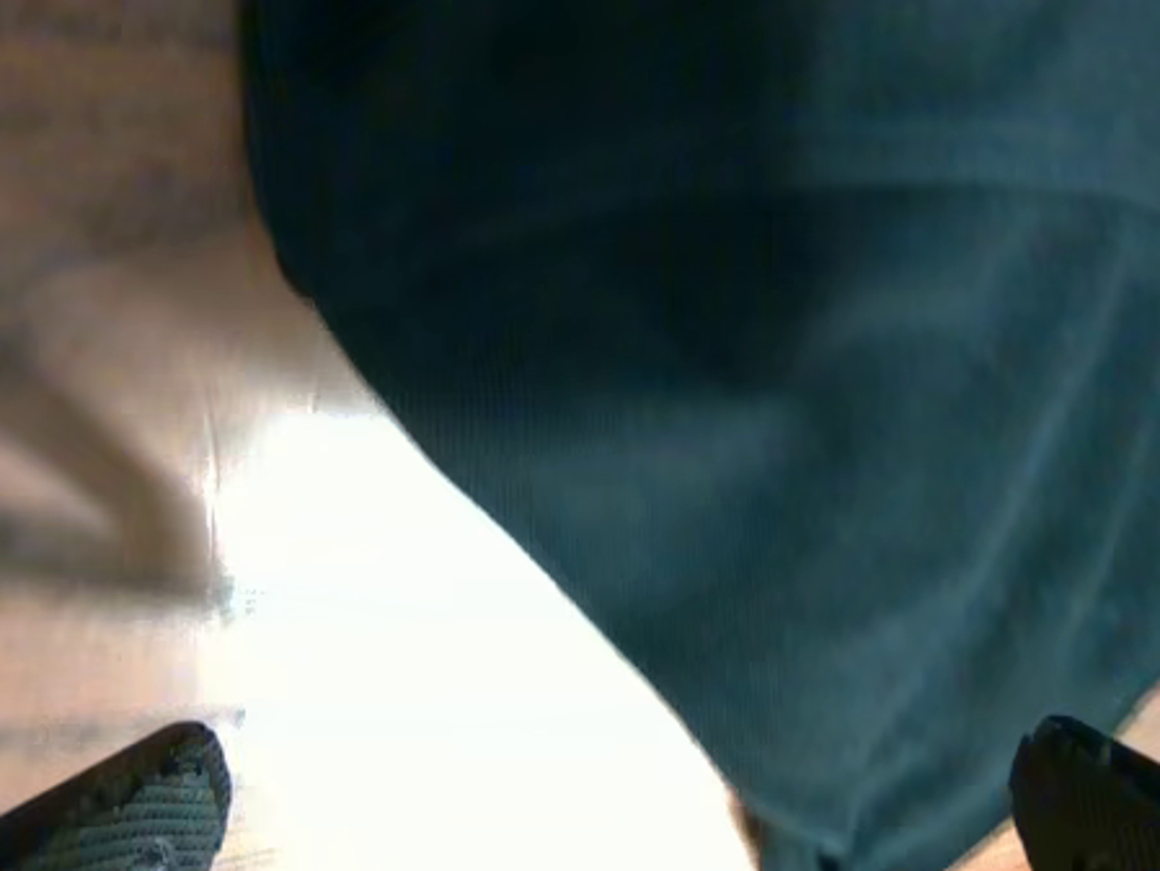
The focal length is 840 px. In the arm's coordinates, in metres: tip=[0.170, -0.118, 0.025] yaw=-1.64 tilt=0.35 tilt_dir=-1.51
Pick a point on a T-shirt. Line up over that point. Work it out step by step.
T-shirt: pixel (890, 308)
Spot straight below the gripper: (532, 589)
Offset right in the image ≈ 0.057 m
Offset up in the image ≈ 0.039 m
Image right, in the arm's axes = (cos(yaw), sin(yaw)) = (cos(-1.64), sin(-1.64)) = (-0.069, -0.998)
Image up, in the arm's axes = (-sin(yaw), cos(yaw)) = (0.998, -0.069)
Move = offset right × image right + offset up × image up = 0.057 × (-0.069, -0.998) + 0.039 × (0.998, -0.069) = (0.035, -0.060) m
Target = tip + move = (0.170, -0.118) + (0.035, -0.060) = (0.205, -0.178) m
Length of the move = √(0.035² + (-0.060)²) = 0.069 m
Lined up to begin with (within 0.02 m)? 0.069 ≥ 0.02, so no
